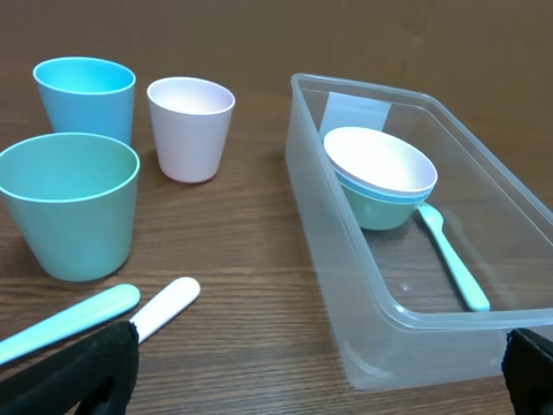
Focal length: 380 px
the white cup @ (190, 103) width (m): 0.06
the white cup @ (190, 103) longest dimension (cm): 10
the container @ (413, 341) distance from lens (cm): 20
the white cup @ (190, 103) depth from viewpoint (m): 0.37
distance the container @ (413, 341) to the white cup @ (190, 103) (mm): 305
